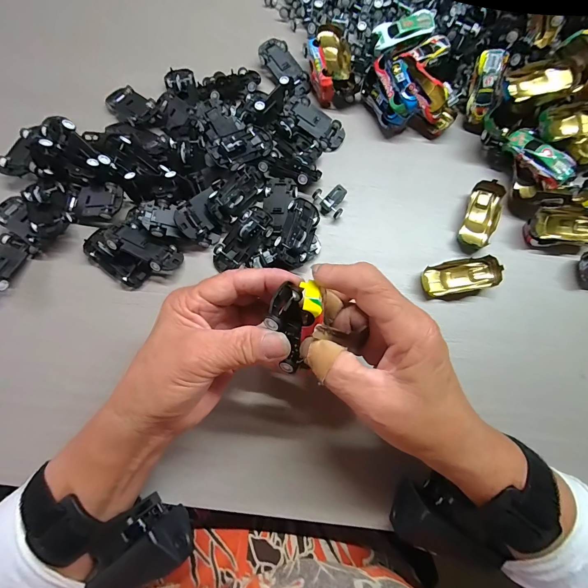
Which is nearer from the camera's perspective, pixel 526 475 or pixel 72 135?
pixel 526 475

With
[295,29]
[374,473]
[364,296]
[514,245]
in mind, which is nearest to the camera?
[364,296]

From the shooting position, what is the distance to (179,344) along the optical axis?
180 mm

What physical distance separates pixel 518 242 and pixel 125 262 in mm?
361

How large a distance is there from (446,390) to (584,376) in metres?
0.207

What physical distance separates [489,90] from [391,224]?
0.536 ft

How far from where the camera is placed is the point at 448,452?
0.550 ft

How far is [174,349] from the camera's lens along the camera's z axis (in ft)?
0.585

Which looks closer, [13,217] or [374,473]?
[374,473]

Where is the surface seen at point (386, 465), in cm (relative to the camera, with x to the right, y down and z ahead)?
(7.1, 13.2, 24.4)

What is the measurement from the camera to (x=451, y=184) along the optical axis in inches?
12.29

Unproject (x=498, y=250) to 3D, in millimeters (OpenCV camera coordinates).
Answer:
(192, -41, 299)

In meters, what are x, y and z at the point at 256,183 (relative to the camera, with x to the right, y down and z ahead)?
(-0.035, -0.104, 0.299)

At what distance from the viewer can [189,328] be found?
18.8 cm

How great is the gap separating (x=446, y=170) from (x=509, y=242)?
9.2 cm

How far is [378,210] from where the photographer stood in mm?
306

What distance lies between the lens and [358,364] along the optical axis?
172 millimetres

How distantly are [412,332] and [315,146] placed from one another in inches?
8.79

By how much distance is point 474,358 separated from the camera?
0.282 meters

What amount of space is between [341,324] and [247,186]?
0.161 meters

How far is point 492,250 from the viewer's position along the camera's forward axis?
298 mm

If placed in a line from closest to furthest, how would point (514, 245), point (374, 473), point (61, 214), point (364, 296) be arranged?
point (364, 296) < point (374, 473) < point (61, 214) < point (514, 245)

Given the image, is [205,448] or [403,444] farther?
[205,448]
